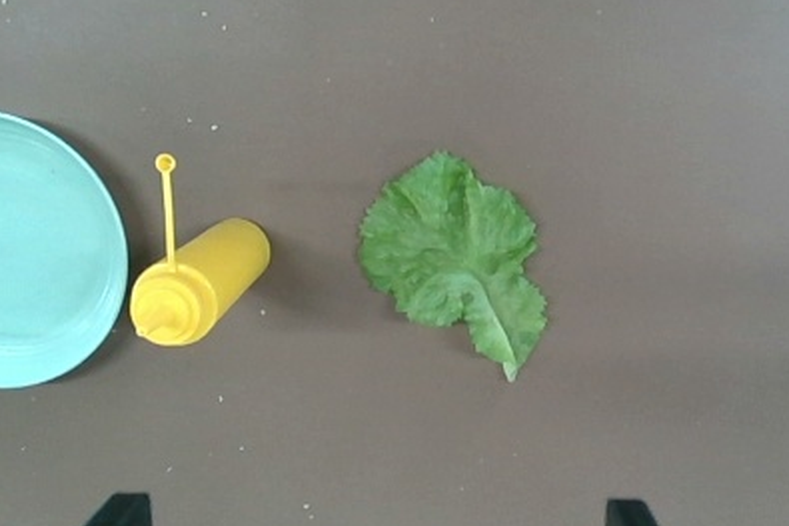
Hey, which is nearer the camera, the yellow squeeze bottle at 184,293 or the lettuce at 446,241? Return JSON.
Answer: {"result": "yellow squeeze bottle"}
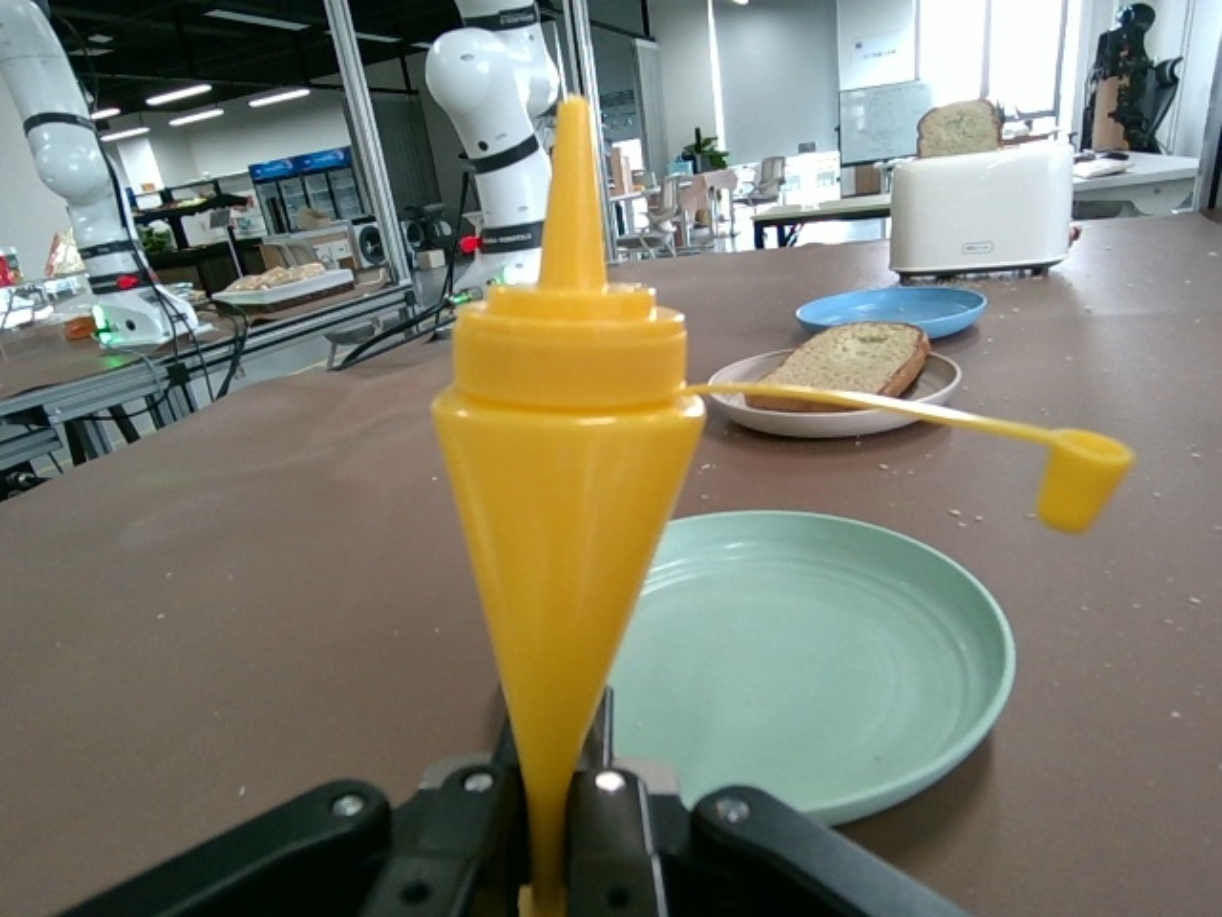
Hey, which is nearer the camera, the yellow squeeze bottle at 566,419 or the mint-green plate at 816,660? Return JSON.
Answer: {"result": "yellow squeeze bottle"}
